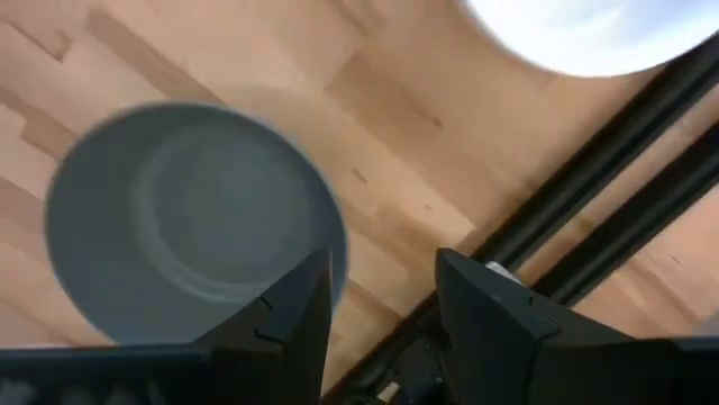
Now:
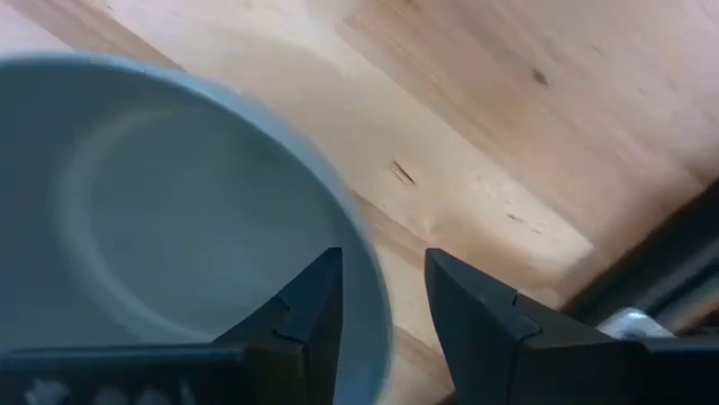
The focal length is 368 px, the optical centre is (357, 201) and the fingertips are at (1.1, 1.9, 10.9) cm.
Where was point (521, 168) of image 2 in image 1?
[432, 177]
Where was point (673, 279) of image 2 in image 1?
[516, 243]
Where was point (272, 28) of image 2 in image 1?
[287, 87]
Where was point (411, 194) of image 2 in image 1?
[365, 190]
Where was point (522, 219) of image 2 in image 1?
[433, 209]
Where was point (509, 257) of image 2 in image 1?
[425, 233]
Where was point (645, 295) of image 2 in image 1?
[501, 252]
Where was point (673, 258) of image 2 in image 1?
[517, 231]
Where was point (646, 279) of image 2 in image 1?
[503, 243]
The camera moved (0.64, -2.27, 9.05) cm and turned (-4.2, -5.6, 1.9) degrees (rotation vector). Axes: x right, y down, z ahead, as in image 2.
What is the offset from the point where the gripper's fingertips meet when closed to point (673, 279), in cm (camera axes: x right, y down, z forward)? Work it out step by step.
Match in image 1: (516, 243)
Lens distortion: small
Without the rotation = (516, 243) rotated by (4.2, 5.6, -1.9) degrees = (561, 211)
Shift in x = 561 - 673 = -112 px
Pixels from centre = 561 - 357 = 204 px
Depth = (focal length * move right - pixels from centre * move ahead) / shift = (368 * 0.64 - 204 * 9.05) / (-112) = (235.52 - 1846.2) / (-112) = -1610.68 / (-112) = 14.4 cm
Right of the camera = (x - centre x) * depth / focal length = (673 - 357) * 14.4 / 368 = 12.4 cm
Down from the camera = (y - centre y) * depth / focal length = (279 - 201) * 14.4 / 368 = 3.1 cm
From the fingertips = (right, down, depth) - fingertips = (12.4, 3.1, 14.4) - (1.1, 1.9, 10.9) = (11.3, 1.2, 3.5) cm
If I closed now, would that point be between the fingertips? no
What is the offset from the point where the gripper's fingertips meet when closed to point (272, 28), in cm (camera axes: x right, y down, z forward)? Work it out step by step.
Match in image 1: (287, 87)
Lens distortion: small
Without the rotation = (287, 87) rotated by (4.2, 5.6, -1.9) degrees = (318, 60)
Shift in x = 318 - 272 = 46 px
Pixels from centre = 318 - 357 = -39 px
Depth = (focal length * move right - pixels from centre * move ahead) / shift = (368 * 0.64 - (-39) * 9.05) / 46 = (235.52 - (-352.95)) / 46 = 588.47 / 46 = 12.8 cm
Right of the camera = (x - centre x) * depth / focal length = (272 - 357) * 12.8 / 368 = -3.0 cm
Down from the camera = (y - centre y) * depth / focal length = (28 - 201) * 12.8 / 368 = -6.0 cm
From the fingertips = (right, down, depth) - fingertips = (-3.0, -6.0, 12.8) - (1.1, 1.9, 10.9) = (-4.1, -7.9, 1.9) cm
If I closed now, would that point be between the fingertips? no
